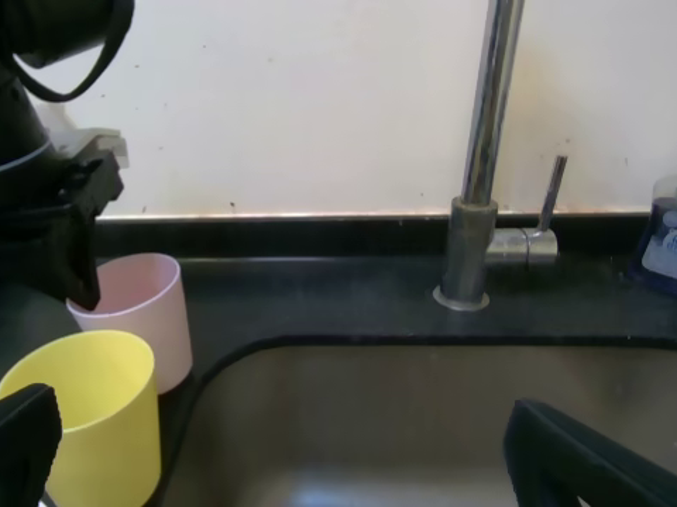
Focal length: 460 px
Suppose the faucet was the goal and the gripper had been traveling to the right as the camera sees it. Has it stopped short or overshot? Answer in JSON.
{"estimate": "stopped short"}
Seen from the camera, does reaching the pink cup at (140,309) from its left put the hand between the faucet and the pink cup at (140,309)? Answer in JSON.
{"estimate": "no"}
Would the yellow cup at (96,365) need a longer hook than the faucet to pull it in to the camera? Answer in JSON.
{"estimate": "no"}
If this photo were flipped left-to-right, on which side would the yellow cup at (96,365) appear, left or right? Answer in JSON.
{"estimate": "right"}
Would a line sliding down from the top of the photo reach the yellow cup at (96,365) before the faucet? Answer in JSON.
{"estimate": "no"}
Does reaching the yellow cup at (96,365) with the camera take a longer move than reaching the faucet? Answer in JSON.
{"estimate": "no"}
